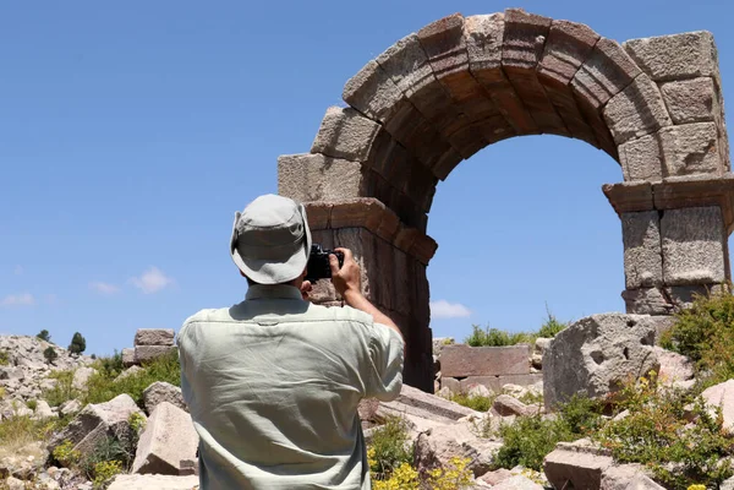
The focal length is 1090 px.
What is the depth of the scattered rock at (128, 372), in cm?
1495.7
